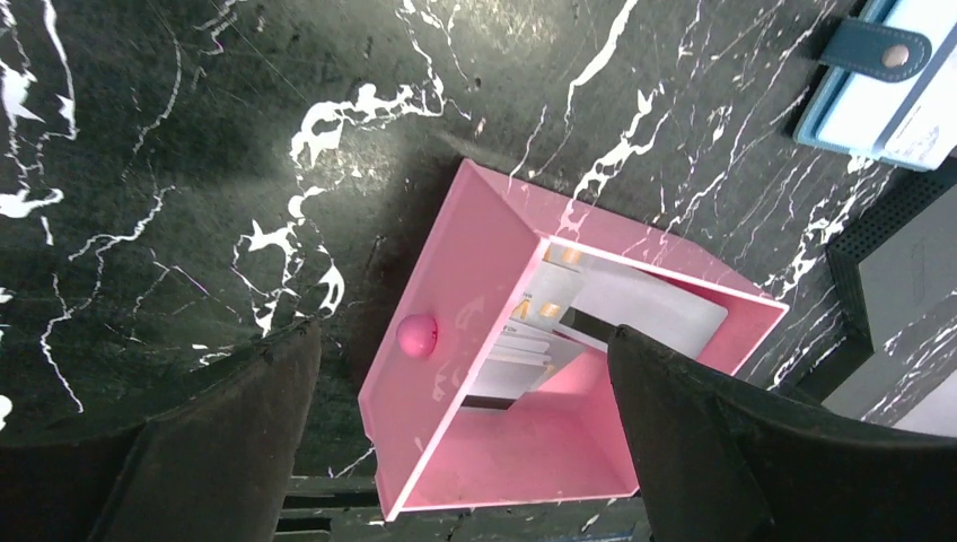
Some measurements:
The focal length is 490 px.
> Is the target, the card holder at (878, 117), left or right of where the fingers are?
Right.
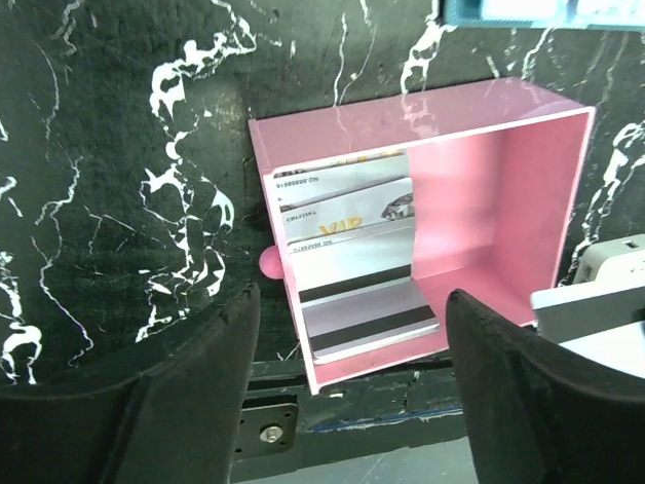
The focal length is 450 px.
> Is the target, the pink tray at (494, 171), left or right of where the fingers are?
Right.
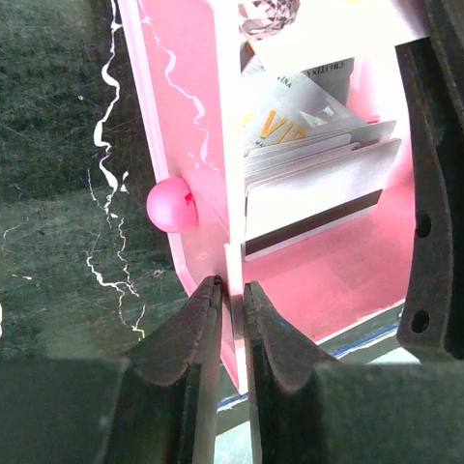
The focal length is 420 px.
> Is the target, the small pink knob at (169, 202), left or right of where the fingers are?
Left.
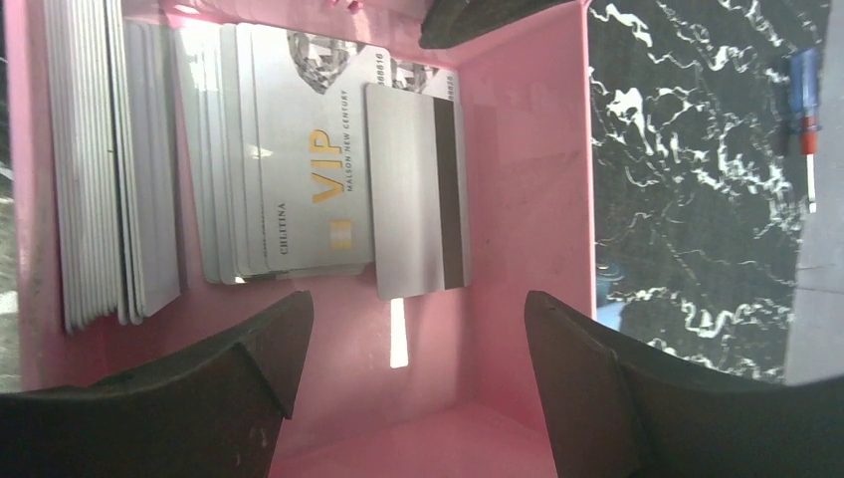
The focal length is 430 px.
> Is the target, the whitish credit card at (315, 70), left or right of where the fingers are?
Left.
